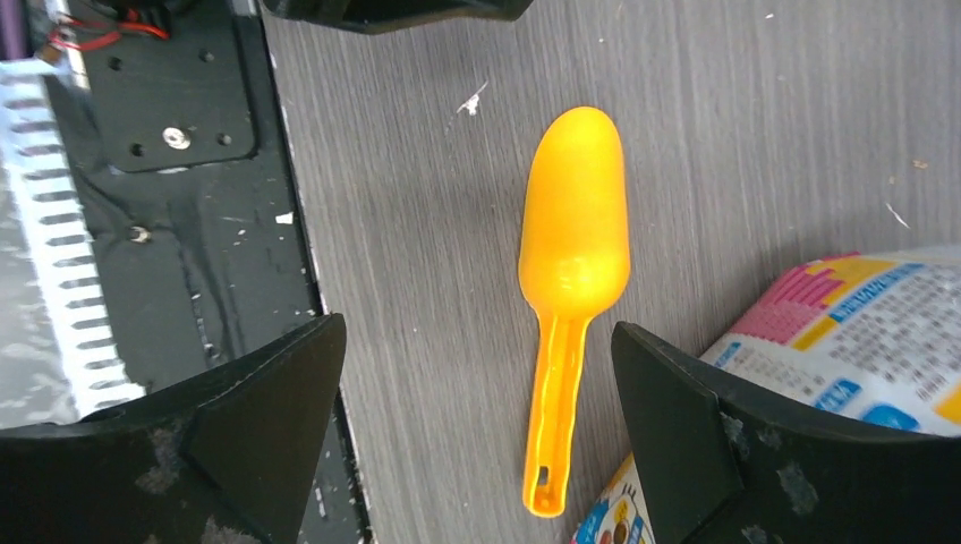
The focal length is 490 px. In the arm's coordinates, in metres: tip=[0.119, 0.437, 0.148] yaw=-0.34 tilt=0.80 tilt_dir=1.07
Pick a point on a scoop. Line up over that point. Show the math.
Scoop: pixel (575, 248)
Where the gripper would land: (438, 282)
Error right in the image ≈ 0.066 m
Error up in the image ≈ 0.020 m
Image right, in the arm's axes = (cos(yaw), sin(yaw)) = (cos(-0.34), sin(-0.34)) = (0.943, -0.333)
Image up, in the arm's axes = (-sin(yaw), cos(yaw)) = (0.333, 0.943)
Move = error right × image right + error up × image up = 0.066 × (0.943, -0.333) + 0.020 × (0.333, 0.943) = (0.069, -0.003) m
New position = tip + move = (0.119, 0.437) + (0.069, -0.003) = (0.188, 0.434) m
Length of the move = √(0.069² + (-0.003)²) = 0.069 m
Lined up before the move (within 0.02 m)? 0.069 ≥ 0.02, so no
